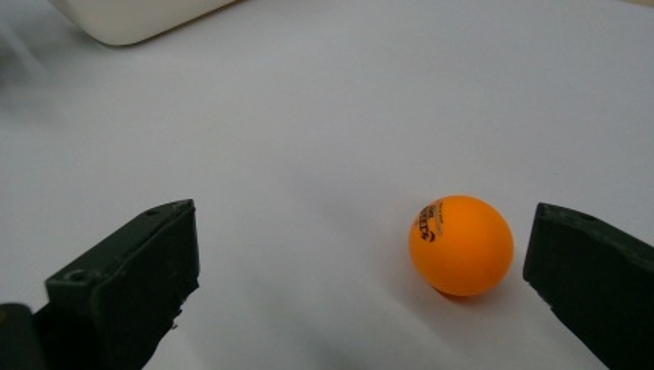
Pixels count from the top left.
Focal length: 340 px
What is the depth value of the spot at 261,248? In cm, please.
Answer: Its depth is about 16.2 cm.
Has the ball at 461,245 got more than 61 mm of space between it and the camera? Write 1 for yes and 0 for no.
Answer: 1
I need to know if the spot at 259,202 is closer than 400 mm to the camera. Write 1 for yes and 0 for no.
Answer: 1
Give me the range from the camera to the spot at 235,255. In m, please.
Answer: It's about 0.161 m away.
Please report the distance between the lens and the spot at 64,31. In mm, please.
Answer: Its depth is about 321 mm.
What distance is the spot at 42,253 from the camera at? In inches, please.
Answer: About 6.6 in.
